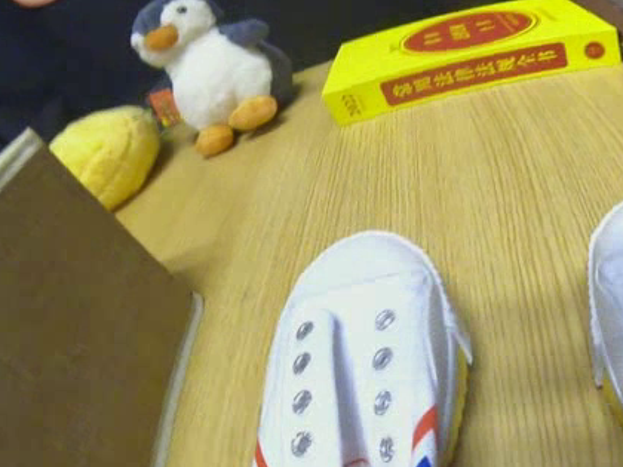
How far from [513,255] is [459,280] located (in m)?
0.032

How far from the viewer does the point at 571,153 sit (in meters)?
0.272

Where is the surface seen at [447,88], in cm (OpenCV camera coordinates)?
(10.9, -14.8, 39.3)

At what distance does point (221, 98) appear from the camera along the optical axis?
0.499 metres

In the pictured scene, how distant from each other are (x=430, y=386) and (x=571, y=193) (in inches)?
6.73

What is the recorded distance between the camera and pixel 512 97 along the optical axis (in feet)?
1.178

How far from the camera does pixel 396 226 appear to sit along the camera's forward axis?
288 mm

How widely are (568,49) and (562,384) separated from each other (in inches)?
13.07

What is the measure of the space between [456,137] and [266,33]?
0.857ft

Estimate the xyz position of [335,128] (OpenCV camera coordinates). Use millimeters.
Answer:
(19, -112, 443)

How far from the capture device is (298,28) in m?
0.706

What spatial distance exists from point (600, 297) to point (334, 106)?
331 mm

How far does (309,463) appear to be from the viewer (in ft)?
0.438

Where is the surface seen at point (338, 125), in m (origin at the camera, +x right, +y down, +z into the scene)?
(0.021, -0.115, 0.439)

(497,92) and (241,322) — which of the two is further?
(497,92)

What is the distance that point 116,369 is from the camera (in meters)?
0.234

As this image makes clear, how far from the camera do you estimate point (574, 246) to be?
0.696 ft

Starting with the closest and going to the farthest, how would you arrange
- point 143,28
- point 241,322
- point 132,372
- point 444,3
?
point 132,372 < point 241,322 < point 143,28 < point 444,3

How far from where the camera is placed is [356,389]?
15.5 centimetres

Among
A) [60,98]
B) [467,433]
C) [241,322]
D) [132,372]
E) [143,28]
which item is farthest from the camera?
[60,98]

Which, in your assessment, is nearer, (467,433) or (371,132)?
(467,433)

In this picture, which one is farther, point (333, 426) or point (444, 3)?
point (444, 3)

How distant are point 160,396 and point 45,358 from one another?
0.258ft
